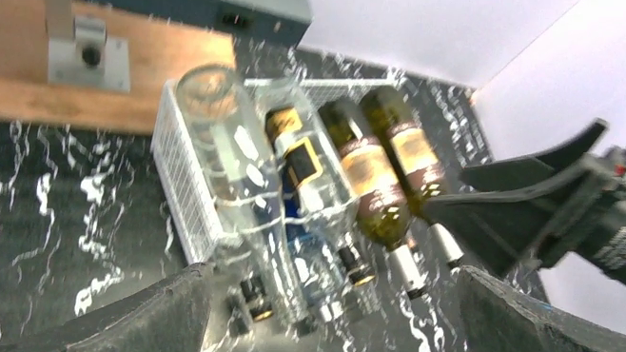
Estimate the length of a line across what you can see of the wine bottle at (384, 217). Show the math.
Actual size ≈ 28.8 cm
Opposite edges: (342, 98), (412, 297)
Apparent size = √((412 - 342)² + (297 - 98)²) = 211 px
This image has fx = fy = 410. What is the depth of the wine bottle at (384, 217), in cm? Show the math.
Distance from the camera = focal length × actual size / apparent size = 410 × 28.8 / 211 = 56.0 cm
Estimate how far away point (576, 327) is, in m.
0.088
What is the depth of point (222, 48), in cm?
72.0
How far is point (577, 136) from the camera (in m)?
0.325
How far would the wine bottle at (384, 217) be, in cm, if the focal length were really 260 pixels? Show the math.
Distance from the camera = focal length × actual size / apparent size = 260 × 28.8 / 211 = 35.5 cm
